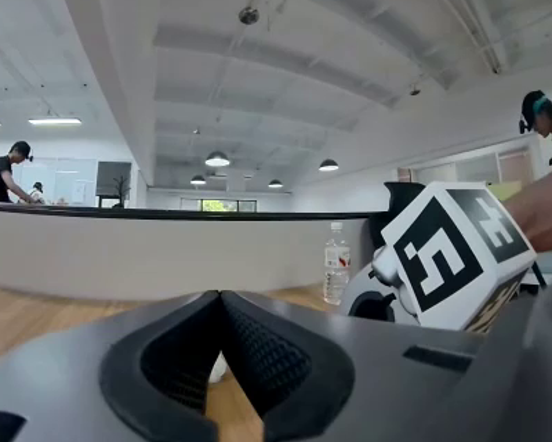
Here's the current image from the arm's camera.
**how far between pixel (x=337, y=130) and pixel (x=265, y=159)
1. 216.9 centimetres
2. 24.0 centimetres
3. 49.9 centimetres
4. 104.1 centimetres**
1

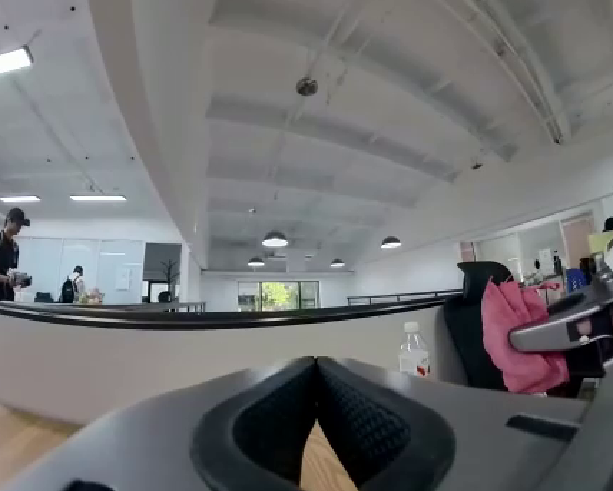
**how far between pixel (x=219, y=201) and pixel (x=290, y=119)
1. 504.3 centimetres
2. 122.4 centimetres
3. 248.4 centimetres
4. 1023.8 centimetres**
3

